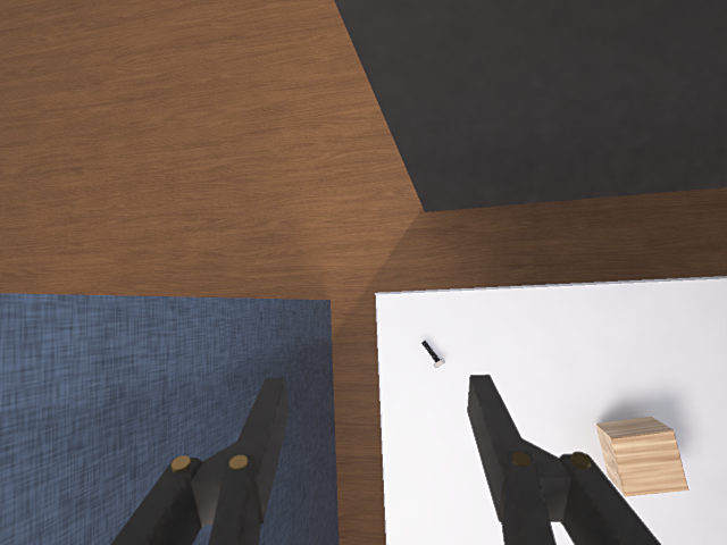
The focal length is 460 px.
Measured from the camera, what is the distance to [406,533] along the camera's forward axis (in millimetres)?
385

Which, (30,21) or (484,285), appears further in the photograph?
(30,21)

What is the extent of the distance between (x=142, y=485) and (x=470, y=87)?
0.564 meters

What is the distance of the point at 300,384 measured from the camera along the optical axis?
38.57 inches

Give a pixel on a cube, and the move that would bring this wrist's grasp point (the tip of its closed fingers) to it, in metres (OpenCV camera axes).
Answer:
(642,457), offset (0.187, 0.085, 0.157)

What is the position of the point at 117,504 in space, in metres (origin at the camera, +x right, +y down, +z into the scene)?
(-0.246, 0.232, 0.459)

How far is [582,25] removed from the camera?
0.404 m

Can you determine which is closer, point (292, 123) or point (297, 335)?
point (297, 335)

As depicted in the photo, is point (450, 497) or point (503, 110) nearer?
point (450, 497)

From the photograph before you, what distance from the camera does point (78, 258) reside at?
4.646 ft

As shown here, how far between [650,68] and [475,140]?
239 mm

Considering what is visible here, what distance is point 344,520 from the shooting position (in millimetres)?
1191

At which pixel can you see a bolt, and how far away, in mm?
(433, 354), 383 mm

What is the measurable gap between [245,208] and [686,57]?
3.514 ft

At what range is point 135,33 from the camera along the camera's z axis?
142.5cm

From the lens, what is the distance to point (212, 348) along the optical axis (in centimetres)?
64.9

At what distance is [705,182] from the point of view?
0.997m

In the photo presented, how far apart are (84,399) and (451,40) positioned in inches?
18.62

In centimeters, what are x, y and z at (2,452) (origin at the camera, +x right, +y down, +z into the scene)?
(-27.5, 13.7, 35.0)
